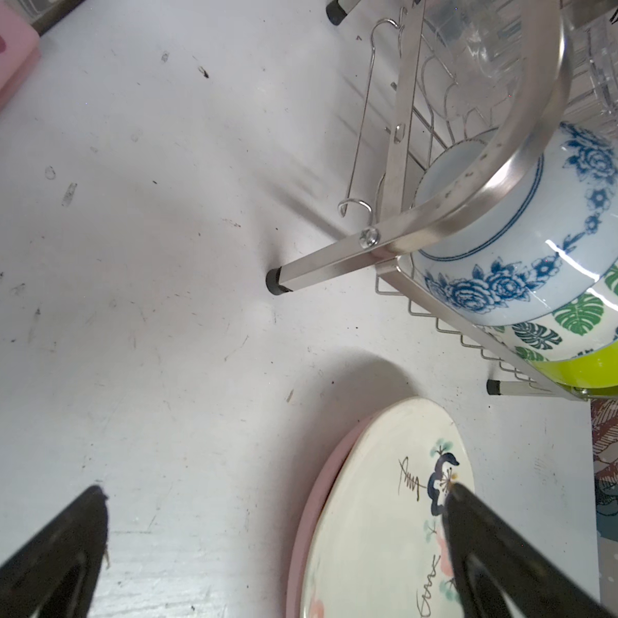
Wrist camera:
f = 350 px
So to get the blue-white bowl at [531, 230] to the cream plate at [379, 508], are we moving it closer to the camera or farther from the camera?
a) farther b) closer
a

left or right: which way does the blue-white bowl at [531, 230] go to reach the pink plate at [311, 504]?
a) right b) left
b

Would moving right or moving left take the gripper toward the cream plate at [379, 508]?
a) left b) right
b

In the camera frame, which vertical direction should the end effector take to move away from the pink plate at [311, 504]: up or down?
a) up b) down
a

For reaching the pink plate at [311, 504], does the blue-white bowl at [531, 230] go up or down in the picture?
a) up b) down
b

Should the blue-white bowl at [531, 230] go down or up in the frame in order to reach the cream plate at [379, 508]?
a) down b) up
a

